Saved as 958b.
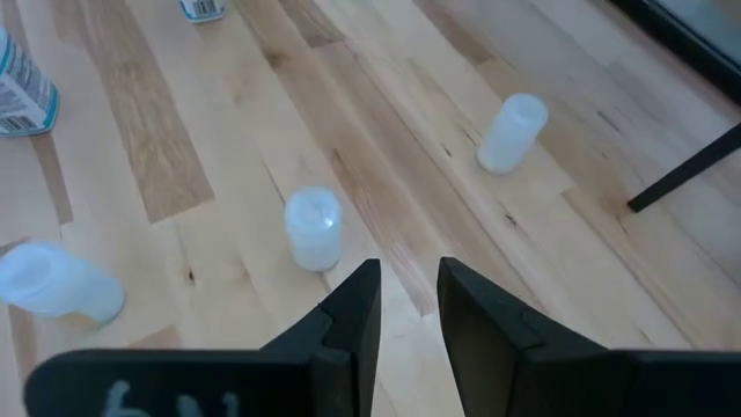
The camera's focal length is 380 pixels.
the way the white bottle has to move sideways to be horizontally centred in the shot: left.
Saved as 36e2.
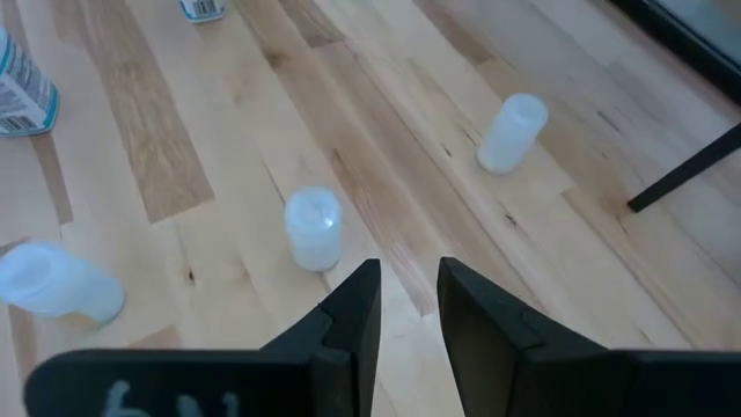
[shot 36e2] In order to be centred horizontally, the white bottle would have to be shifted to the left.
